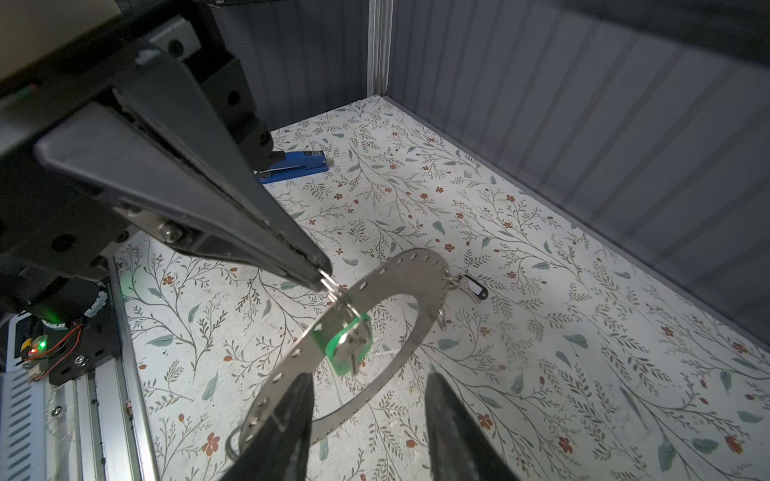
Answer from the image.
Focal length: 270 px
**What's the range from the camera to the green-tag key @ x=346, y=341 in inches? A rough figure will do. Format: JSON**
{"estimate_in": 4}

